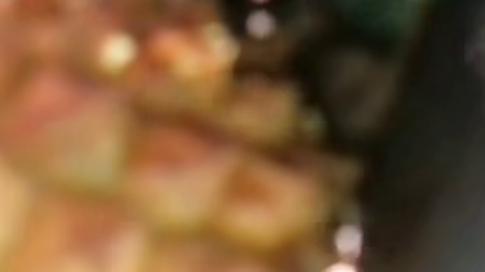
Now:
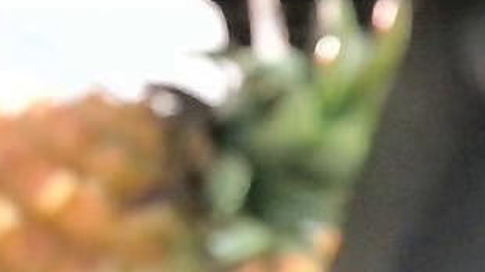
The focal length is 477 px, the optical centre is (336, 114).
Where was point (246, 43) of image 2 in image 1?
moved
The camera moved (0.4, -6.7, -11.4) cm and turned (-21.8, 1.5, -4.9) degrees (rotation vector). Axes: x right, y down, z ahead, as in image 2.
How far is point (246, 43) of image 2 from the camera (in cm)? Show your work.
Same point in image 1: it moved, so can't triangulate
Estimated depth ≈ 12.2 cm
